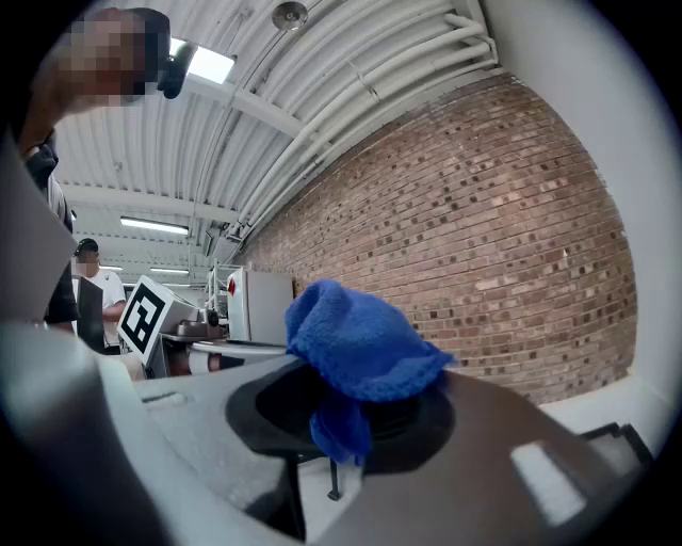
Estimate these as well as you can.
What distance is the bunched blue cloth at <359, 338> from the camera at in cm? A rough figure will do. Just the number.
8

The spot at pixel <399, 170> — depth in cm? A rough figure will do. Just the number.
102

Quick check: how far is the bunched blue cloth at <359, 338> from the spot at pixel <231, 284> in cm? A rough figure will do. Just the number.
171

